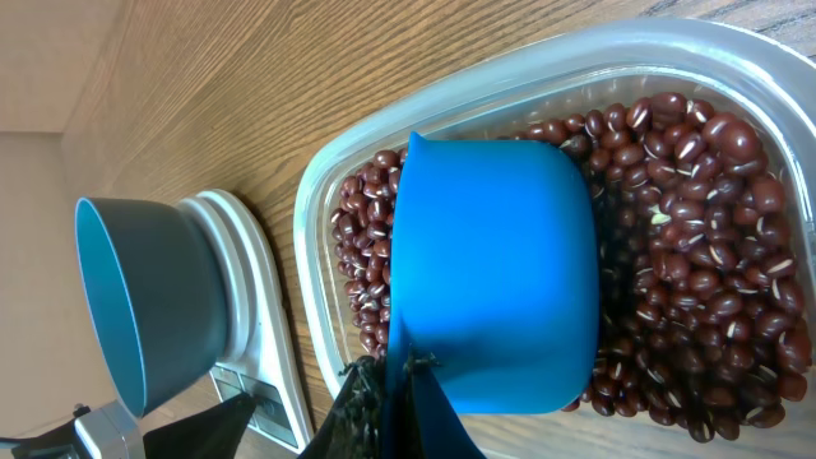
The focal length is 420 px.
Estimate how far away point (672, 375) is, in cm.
11.1
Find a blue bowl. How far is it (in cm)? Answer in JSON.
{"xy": [151, 279], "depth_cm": 25.6}
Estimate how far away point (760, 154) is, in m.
0.087
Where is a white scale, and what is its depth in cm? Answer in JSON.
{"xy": [256, 370], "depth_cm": 33.6}
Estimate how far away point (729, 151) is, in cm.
9.0
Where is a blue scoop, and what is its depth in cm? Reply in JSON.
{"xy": [494, 265], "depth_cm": 8.8}
